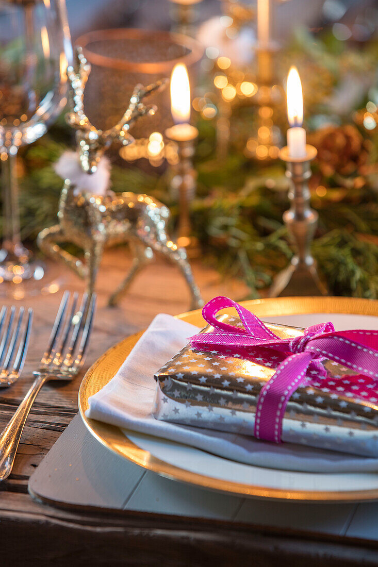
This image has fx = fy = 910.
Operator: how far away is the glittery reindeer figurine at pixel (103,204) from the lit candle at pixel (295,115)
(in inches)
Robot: Just about 6.0 inches.
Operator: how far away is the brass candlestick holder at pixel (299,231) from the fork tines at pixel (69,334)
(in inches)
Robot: Just about 7.3 inches.
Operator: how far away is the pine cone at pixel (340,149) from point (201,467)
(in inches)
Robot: Just about 17.0 inches.
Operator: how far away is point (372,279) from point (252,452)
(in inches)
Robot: Just about 10.8 inches.
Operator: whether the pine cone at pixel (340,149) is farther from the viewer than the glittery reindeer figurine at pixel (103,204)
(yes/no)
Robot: Yes.
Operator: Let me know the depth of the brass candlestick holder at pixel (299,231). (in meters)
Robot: Approximately 0.671 meters.
